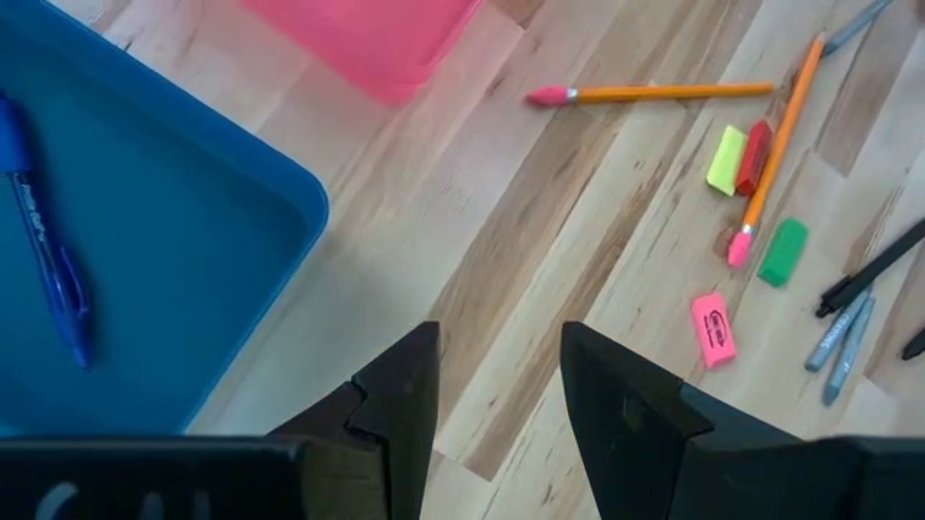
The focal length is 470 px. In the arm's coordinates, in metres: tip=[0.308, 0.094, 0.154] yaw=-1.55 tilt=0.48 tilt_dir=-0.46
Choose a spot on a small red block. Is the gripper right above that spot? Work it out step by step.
Small red block: at (759, 136)
Spot straight below the gripper: (417, 318)
Gap right in the image ~ 0.237 m
Gap up in the image ~ 0.122 m
Image right, in the arm's axes = (cos(yaw), sin(yaw)) = (cos(-1.55), sin(-1.55)) = (0.021, -1.000)
Image up, in the arm's axes = (-sin(yaw), cos(yaw)) = (1.000, 0.021)
Move = gap right * image right + gap up * image up = 0.237 * (0.021, -1.000) + 0.122 * (1.000, 0.021) = (0.127, -0.234) m
Goal = tip + move = (0.308, 0.094) + (0.127, -0.234) = (0.435, -0.140) m
Length of the move = sqrt(0.127**2 + (-0.234)**2) = 0.266 m
Lined up (within 0.02 m)? 0.266 >= 0.02, so no
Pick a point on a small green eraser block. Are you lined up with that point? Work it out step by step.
Small green eraser block: at (788, 243)
Spot straight below the gripper: (417, 318)
Gap right in the image ~ 0.269 m
Gap up in the image ~ 0.049 m
Image right, in the arm's axes = (cos(yaw), sin(yaw)) = (cos(-1.55), sin(-1.55)) = (0.021, -1.000)
Image up, in the arm's axes = (-sin(yaw), cos(yaw)) = (1.000, 0.021)
Move = gap right * image right + gap up * image up = 0.269 * (0.021, -1.000) + 0.049 * (1.000, 0.021) = (0.055, -0.268) m
Goal = tip + move = (0.308, 0.094) + (0.055, -0.268) = (0.363, -0.174) m
Length of the move = sqrt(0.055**2 + (-0.268)**2) = 0.274 m
Lined up (within 0.02 m)? 0.274 >= 0.02, so no
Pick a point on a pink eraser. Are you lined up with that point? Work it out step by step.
Pink eraser: at (708, 308)
Spot straight below the gripper: (417, 318)
Gap right in the image ~ 0.200 m
Gap up in the image ~ 0.004 m
Image right, in the arm's axes = (cos(yaw), sin(yaw)) = (cos(-1.55), sin(-1.55)) = (0.021, -1.000)
Image up, in the arm's axes = (-sin(yaw), cos(yaw)) = (1.000, 0.021)
Move = gap right * image right + gap up * image up = 0.200 * (0.021, -1.000) + 0.004 * (1.000, 0.021) = (0.008, -0.200) m
Goal = tip + move = (0.308, 0.094) + (0.008, -0.200) = (0.316, -0.106) m
Length of the move = sqrt(0.008**2 + (-0.200)**2) = 0.200 m
Lined up (within 0.02 m)? 0.200 >= 0.02, so no
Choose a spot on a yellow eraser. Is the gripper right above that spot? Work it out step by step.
Yellow eraser: at (724, 168)
Spot straight below the gripper: (417, 318)
Gap right in the image ~ 0.215 m
Gap up in the image ~ 0.101 m
Image right, in the arm's axes = (cos(yaw), sin(yaw)) = (cos(-1.55), sin(-1.55)) = (0.021, -1.000)
Image up, in the arm's axes = (-sin(yaw), cos(yaw)) = (1.000, 0.021)
Move = gap right * image right + gap up * image up = 0.215 * (0.021, -1.000) + 0.101 * (1.000, 0.021) = (0.106, -0.213) m
Goal = tip + move = (0.308, 0.094) + (0.106, -0.213) = (0.414, -0.119) m
Length of the move = sqrt(0.106**2 + (-0.213)**2) = 0.238 m
Lined up (within 0.02 m)? 0.238 >= 0.02, so no
